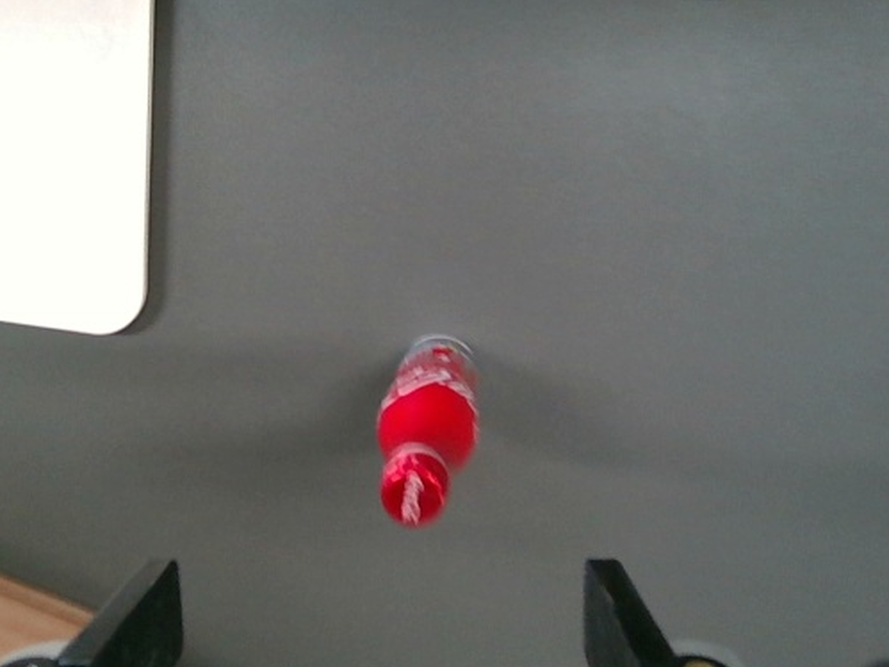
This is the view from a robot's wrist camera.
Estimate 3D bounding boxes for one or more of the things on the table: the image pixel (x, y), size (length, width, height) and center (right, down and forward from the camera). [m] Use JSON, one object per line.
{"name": "red bottle", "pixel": [428, 416], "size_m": [0.044, 0.043, 0.183], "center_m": [-0.005, 0.036, 0.368]}

